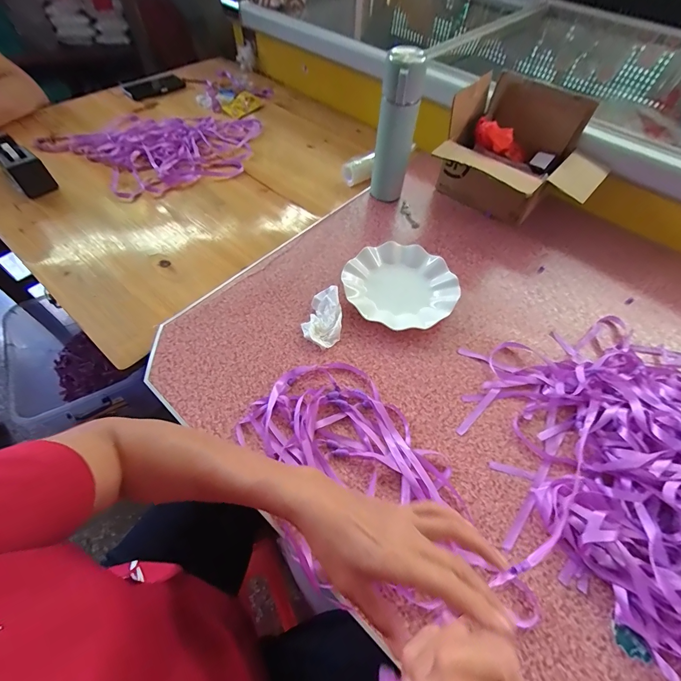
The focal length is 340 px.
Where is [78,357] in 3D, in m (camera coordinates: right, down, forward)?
(-0.898, 0.058, 1.171)

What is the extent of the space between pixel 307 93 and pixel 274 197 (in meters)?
0.550

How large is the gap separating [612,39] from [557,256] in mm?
1436

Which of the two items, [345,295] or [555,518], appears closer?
[555,518]

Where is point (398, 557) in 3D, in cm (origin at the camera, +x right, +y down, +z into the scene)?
(4.4, 16.6, 26.1)

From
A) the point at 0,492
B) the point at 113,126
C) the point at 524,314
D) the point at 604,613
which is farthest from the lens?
the point at 113,126

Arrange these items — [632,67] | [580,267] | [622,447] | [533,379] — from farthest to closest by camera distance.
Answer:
[632,67] > [580,267] > [533,379] > [622,447]

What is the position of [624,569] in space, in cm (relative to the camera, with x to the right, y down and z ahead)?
(29.5, 23.8, 35.5)

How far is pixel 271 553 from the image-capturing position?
969 mm

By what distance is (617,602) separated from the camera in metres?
0.352

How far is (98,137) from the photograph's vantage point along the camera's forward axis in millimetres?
832

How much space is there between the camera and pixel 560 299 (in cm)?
58.0

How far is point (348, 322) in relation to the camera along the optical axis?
541mm

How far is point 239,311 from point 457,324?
1.140ft

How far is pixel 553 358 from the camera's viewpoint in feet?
1.684

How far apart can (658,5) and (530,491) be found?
1.841 m

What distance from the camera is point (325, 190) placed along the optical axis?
869 millimetres

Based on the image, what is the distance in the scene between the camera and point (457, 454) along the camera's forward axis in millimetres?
435

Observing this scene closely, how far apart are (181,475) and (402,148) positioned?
61.4 centimetres

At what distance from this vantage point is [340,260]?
614mm

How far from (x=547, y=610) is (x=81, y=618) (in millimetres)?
410

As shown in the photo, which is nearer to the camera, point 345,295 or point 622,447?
point 622,447

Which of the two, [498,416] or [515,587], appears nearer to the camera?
[515,587]
